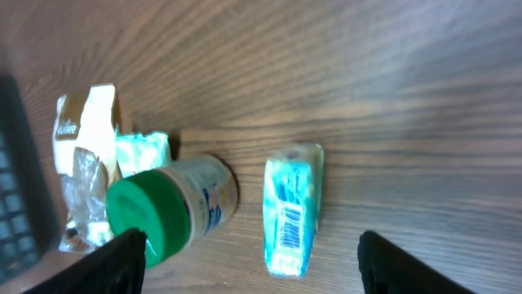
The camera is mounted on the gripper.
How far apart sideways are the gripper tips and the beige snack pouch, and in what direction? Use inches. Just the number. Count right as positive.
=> -8
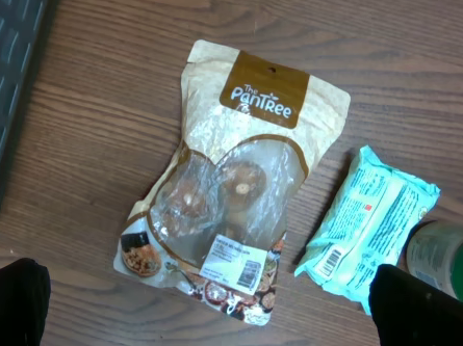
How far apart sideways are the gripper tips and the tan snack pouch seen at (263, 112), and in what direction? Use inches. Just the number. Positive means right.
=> +2
